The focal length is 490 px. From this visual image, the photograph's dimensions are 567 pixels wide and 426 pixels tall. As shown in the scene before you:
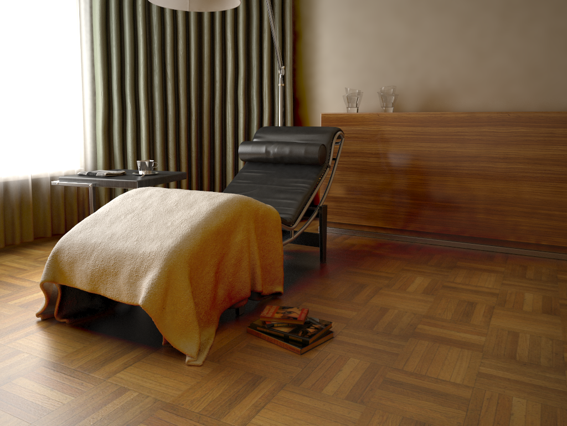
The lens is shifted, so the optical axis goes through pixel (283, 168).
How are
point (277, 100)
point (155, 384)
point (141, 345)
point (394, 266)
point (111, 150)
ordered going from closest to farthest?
point (155, 384) < point (141, 345) < point (394, 266) < point (111, 150) < point (277, 100)

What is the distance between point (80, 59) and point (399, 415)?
3.15m

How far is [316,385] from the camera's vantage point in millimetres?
1541

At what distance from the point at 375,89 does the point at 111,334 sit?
2739mm

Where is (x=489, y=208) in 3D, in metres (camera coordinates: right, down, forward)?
(1.32, 0.25, 3.15)

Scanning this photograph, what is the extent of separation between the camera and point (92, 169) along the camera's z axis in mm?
3664

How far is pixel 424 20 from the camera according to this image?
12.0 feet

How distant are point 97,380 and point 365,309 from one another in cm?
114

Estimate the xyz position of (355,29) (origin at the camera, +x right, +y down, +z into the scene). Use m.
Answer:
(0.57, -1.12, 3.92)

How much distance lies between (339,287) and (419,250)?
0.93 meters

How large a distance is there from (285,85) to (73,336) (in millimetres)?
2621

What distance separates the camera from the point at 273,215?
7.63ft

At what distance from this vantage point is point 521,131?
3.02m

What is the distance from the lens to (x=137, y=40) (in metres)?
3.62

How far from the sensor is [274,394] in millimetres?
1487

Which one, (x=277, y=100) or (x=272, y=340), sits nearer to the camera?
(x=272, y=340)

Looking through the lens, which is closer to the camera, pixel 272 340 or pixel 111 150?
pixel 272 340

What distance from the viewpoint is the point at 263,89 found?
394 cm

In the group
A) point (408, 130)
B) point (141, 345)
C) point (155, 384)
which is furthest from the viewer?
point (408, 130)

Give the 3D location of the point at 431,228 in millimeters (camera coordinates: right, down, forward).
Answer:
(1004, 403, 3328)

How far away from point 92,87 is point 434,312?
9.30ft

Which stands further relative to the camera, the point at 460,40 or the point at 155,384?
the point at 460,40

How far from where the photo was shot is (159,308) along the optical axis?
167 centimetres
